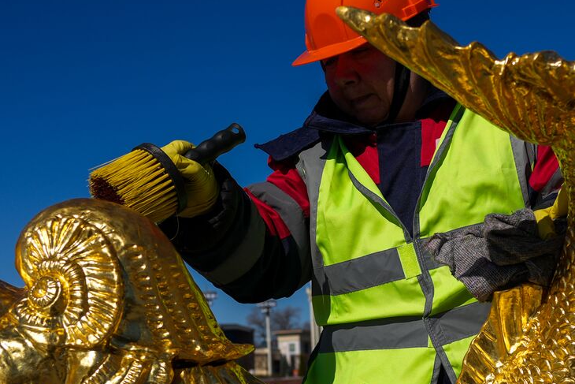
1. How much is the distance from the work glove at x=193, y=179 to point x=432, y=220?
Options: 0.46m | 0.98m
0.46m
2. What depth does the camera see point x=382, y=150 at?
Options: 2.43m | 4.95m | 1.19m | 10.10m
2.43m
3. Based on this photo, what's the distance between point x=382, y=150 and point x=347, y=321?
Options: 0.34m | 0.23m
0.34m
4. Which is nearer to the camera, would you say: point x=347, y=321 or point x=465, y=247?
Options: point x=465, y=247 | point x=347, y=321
point x=465, y=247
